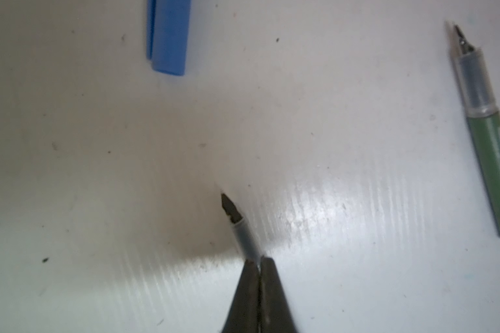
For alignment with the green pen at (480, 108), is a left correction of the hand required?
Nope.
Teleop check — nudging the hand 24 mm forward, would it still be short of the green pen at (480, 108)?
Yep.
